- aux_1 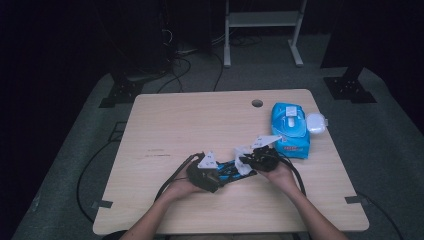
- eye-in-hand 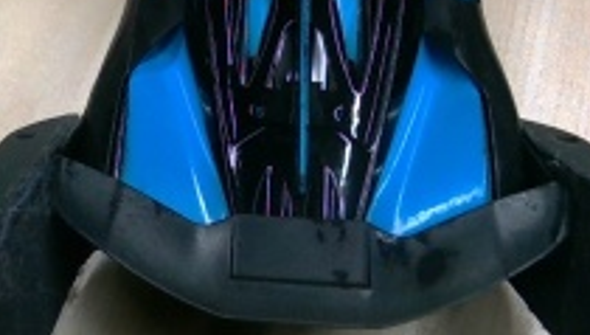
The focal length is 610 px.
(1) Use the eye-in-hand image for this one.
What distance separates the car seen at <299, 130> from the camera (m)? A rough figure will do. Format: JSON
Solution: {"answer_m": 0.08}
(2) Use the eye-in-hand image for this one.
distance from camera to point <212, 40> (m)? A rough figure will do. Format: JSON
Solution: {"answer_m": 0.08}
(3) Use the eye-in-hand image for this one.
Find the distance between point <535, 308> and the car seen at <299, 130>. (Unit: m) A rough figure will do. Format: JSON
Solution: {"answer_m": 0.05}
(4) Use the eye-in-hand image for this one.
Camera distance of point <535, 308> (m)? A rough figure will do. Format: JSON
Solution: {"answer_m": 0.09}
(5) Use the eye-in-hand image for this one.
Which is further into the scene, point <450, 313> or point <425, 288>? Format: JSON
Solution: {"answer": "point <450, 313>"}
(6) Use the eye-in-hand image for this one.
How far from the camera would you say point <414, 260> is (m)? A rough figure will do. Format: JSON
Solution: {"answer_m": 0.07}
